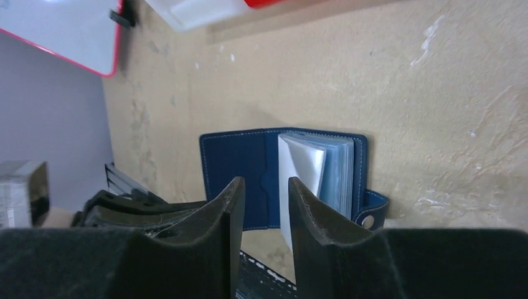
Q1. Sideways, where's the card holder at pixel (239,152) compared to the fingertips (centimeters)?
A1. left: 2.5 cm

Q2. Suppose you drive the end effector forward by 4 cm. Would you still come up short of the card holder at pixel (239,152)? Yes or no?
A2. yes

